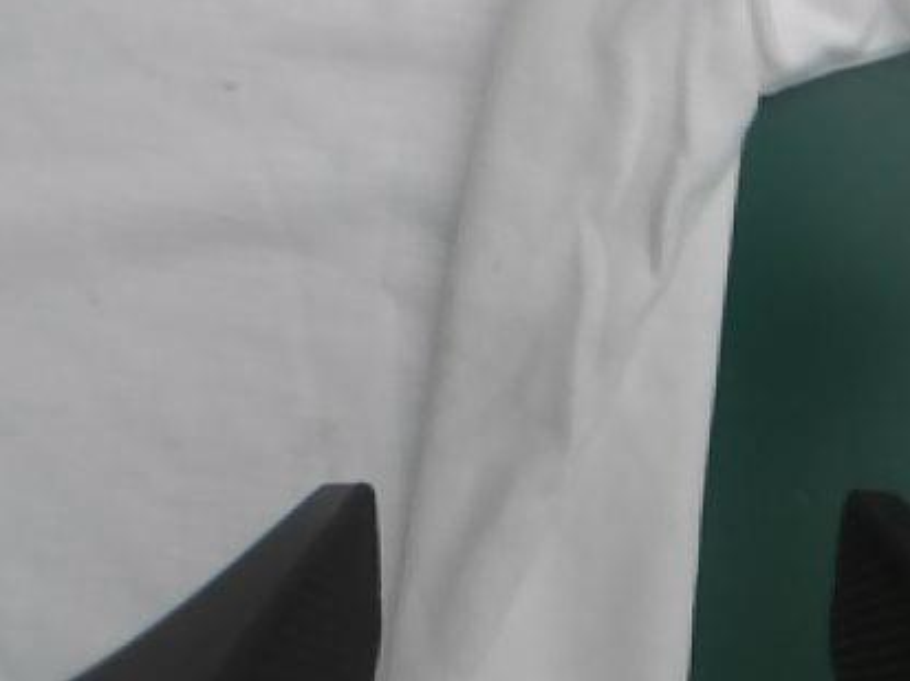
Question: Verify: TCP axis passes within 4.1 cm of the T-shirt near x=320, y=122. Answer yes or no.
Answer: no

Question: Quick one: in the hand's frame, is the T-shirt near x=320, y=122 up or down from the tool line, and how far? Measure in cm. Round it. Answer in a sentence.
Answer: Go 3 cm up.

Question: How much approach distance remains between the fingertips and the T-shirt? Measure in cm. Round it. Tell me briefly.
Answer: Estimated 10 cm.

